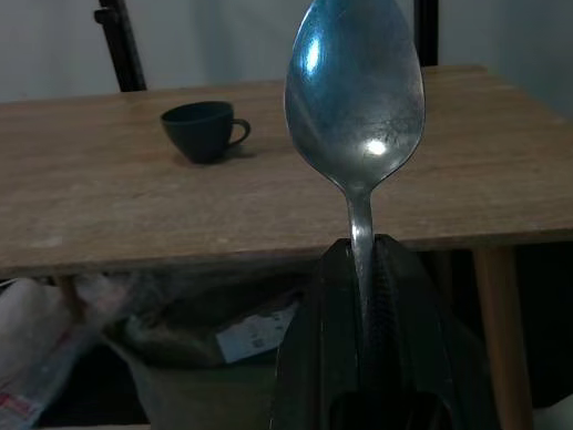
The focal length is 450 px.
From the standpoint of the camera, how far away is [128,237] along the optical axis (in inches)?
14.37

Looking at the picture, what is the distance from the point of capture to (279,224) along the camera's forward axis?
13.81 inches

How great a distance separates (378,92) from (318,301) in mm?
65

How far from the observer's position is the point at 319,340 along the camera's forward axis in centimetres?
7.3

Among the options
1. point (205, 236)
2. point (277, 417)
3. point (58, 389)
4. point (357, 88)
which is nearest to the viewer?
point (277, 417)

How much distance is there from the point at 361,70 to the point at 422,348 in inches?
3.05

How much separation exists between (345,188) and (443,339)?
0.184 feet

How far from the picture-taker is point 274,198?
0.392m

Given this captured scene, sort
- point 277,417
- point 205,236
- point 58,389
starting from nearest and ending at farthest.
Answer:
point 277,417, point 205,236, point 58,389

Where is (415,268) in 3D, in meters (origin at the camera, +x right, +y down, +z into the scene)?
(0.026, 0.011, 0.088)

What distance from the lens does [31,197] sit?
463 mm

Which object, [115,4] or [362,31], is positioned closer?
[362,31]

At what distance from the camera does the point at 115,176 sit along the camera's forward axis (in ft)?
1.587

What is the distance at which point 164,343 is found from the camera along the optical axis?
700 millimetres

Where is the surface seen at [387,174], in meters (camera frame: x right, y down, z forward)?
(0.028, -0.011, 0.122)

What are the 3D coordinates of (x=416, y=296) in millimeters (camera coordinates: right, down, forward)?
(23, 15, 80)

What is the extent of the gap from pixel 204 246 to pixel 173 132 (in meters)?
0.192

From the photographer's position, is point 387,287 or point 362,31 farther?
point 362,31

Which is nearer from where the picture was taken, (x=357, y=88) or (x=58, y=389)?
(x=357, y=88)

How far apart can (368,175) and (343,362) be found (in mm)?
62

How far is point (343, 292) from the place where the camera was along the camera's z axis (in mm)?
82

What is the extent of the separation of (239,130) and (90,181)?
182mm

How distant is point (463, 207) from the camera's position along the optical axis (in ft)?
1.129
